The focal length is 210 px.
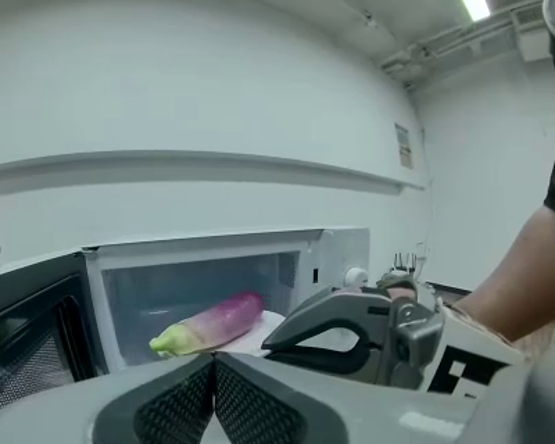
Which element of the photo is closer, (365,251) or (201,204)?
(365,251)

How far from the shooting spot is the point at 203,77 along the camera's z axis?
4.017 ft

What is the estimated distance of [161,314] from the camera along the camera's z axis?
427 millimetres

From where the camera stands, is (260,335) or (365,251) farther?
(365,251)

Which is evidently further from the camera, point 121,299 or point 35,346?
point 121,299

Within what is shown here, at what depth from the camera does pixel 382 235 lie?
97.84 inches

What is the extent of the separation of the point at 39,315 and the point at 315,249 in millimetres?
351

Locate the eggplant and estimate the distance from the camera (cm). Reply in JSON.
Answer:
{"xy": [210, 322], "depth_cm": 17.9}

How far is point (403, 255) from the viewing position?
277.5 centimetres

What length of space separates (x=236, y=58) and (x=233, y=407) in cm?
185.4

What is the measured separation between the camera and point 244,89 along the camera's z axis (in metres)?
1.392

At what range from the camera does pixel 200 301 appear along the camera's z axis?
1.635 feet

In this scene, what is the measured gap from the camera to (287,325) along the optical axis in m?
0.174

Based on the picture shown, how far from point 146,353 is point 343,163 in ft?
6.493

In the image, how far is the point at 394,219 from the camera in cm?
265.0

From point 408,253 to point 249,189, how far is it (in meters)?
2.541

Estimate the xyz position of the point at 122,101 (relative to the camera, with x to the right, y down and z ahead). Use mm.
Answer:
(-843, -750, 940)

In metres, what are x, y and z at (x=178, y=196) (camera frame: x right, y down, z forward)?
(-0.621, -0.179, 1.237)
